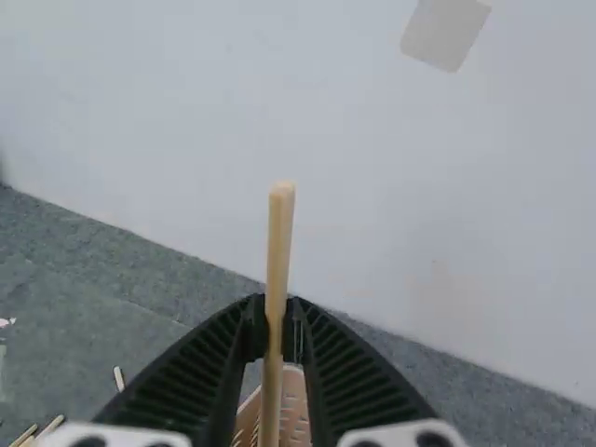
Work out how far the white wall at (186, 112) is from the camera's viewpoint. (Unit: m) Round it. Estimated at 0.47 m.
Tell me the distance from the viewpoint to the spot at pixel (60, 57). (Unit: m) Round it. It's 0.48 m away.
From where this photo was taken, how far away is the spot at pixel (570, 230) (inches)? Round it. It's about 17 in away.
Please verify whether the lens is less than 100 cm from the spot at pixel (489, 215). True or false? true
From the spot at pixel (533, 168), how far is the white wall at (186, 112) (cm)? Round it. approx 37 cm
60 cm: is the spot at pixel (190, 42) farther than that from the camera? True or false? false
